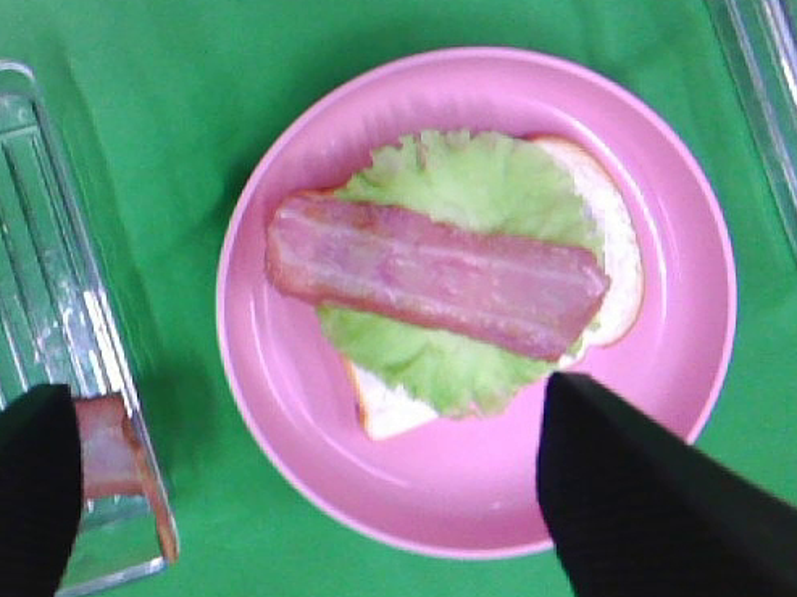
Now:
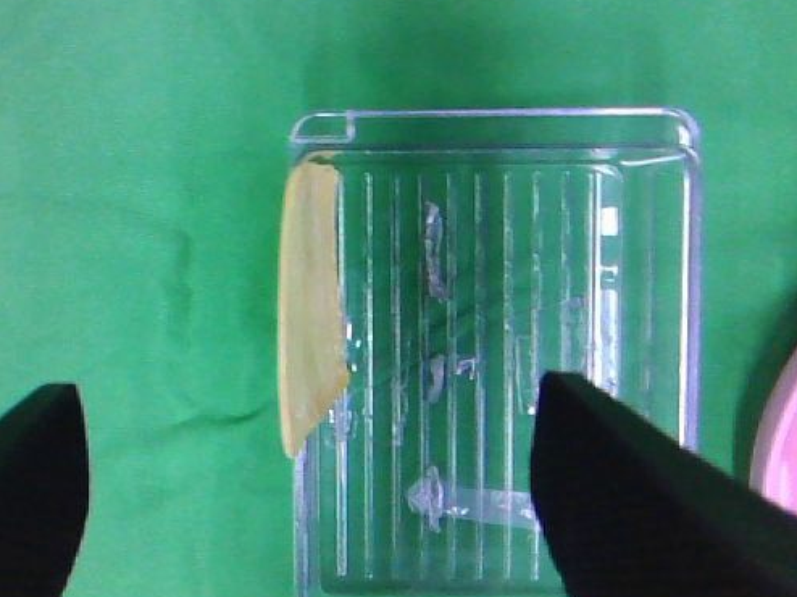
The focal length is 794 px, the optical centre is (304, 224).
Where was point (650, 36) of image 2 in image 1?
out of view
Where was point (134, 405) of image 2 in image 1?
out of view
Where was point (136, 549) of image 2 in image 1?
out of view
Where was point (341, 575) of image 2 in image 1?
out of view
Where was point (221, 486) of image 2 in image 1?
out of view
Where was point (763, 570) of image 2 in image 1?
on the gripper
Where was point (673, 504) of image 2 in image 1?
on the gripper
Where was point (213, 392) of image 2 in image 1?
out of view
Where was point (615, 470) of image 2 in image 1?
on the gripper
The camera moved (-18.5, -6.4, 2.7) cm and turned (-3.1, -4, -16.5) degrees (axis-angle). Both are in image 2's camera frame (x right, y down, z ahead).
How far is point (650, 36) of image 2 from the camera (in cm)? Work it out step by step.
Match in image 1: out of view, so can't triangulate
Depth by eye ≈ 30.6 cm
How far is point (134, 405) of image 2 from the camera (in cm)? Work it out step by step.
Match in image 1: out of view, so can't triangulate
Depth by eye ≈ 32.0 cm
